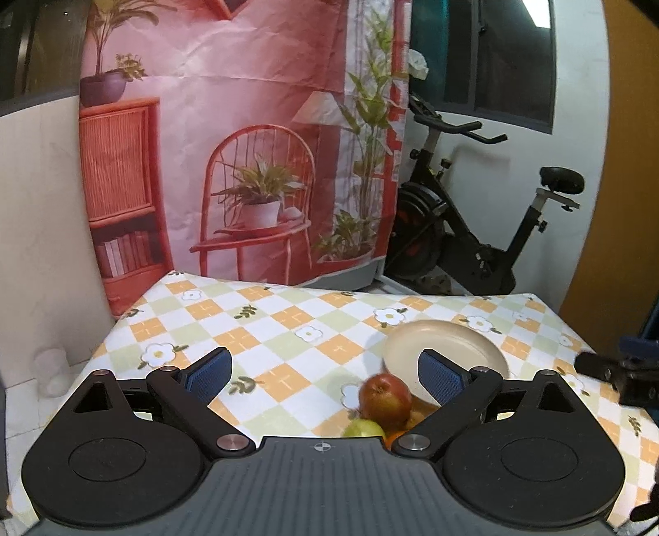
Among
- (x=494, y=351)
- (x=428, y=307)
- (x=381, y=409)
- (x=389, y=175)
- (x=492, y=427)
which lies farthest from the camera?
(x=389, y=175)

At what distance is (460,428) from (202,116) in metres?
0.86

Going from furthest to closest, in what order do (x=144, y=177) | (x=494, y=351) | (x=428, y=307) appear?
1. (x=144, y=177)
2. (x=428, y=307)
3. (x=494, y=351)

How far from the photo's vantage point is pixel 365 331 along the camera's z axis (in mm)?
500

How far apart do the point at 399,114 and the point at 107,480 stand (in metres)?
1.43

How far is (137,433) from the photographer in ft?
0.18

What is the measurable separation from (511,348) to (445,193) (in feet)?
3.34

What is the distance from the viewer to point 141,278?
2.477 ft

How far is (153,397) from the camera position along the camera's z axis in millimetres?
84

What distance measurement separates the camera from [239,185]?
0.87m

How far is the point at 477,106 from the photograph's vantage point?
135.9 centimetres

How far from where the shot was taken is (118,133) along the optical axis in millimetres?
560

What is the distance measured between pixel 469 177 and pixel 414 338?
51.85 inches

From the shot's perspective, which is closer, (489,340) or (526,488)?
(526,488)

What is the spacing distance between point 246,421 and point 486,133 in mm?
1611

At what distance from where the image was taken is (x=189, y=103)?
2.139 feet

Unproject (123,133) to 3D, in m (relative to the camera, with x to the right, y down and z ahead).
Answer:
(-0.483, -0.354, 0.568)

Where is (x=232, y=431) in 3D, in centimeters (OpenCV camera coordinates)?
(-2.2, 3.6, 6.5)

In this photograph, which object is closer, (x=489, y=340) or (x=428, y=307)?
(x=489, y=340)

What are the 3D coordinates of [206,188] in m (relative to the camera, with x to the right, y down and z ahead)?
(-0.328, -0.257, 0.798)

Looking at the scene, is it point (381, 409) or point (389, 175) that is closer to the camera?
point (381, 409)

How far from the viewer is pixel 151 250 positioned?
0.75 metres

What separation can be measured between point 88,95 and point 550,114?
179.6cm
